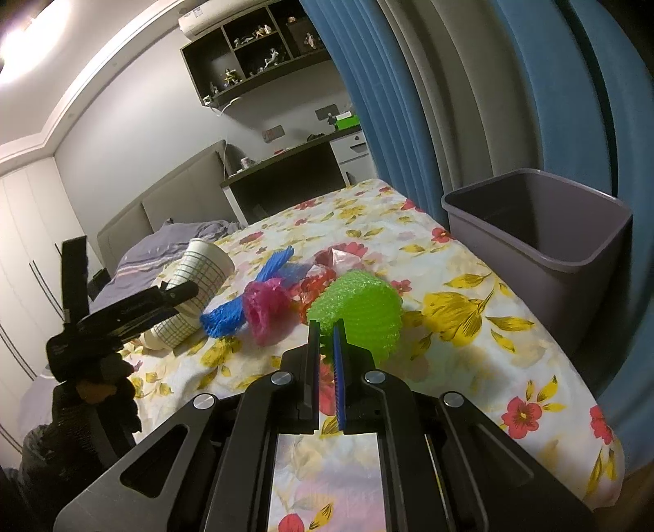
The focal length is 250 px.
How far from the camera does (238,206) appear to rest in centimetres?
150.7

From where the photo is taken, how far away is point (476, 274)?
0.771ft

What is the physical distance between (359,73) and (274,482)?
4.000 feet

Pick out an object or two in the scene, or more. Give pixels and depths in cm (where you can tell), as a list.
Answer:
- blue foam net (226,318)
- green foam net (360,313)
- red wrapper (323,274): 26.8 cm
- grey trash bin (544,237)
- pink foam net (266,307)
- blue curtain (409,102): 50.7 cm

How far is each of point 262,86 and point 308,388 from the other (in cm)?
215.7

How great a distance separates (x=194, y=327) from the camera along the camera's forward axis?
1.086ft

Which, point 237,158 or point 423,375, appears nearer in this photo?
point 423,375

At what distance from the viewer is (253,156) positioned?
73.10 inches

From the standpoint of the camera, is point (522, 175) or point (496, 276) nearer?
point (496, 276)

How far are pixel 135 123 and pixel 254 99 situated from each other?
1.213 metres

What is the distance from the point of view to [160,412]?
222 mm

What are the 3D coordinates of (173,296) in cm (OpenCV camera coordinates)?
(-14.9, 2.8, 21.6)

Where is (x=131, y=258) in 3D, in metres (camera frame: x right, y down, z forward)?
(-1.552, -0.079, 1.591)

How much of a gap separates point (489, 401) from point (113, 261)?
9.487 ft

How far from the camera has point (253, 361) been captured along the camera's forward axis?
25.3 centimetres

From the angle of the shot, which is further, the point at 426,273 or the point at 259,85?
the point at 259,85

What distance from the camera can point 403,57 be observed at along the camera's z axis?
42.8 cm

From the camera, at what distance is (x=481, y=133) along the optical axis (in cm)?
37.8
